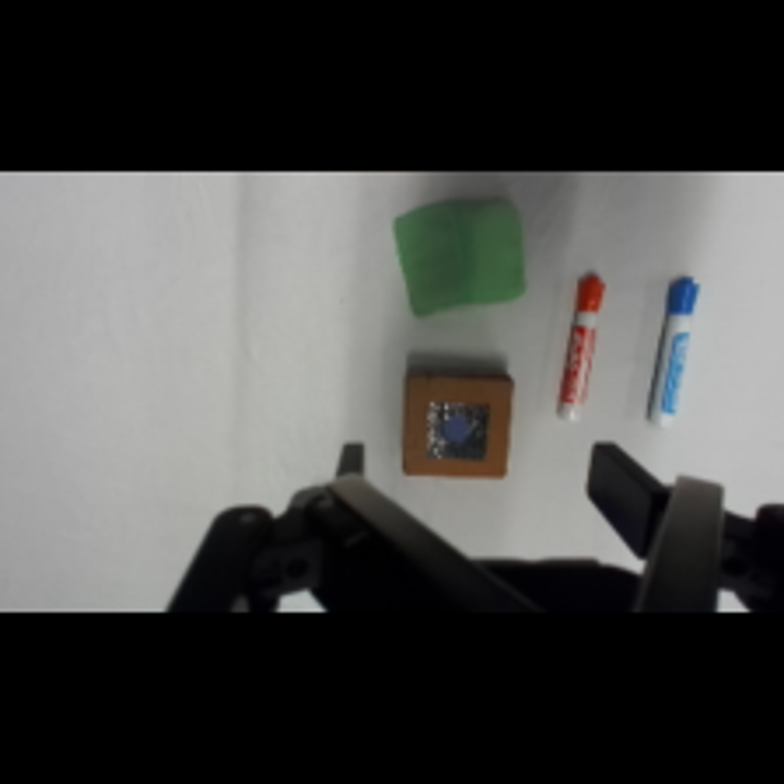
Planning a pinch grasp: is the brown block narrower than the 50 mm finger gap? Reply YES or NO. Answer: NO.
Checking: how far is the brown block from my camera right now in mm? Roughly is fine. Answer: 361 mm.
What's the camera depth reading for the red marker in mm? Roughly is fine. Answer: 361 mm.
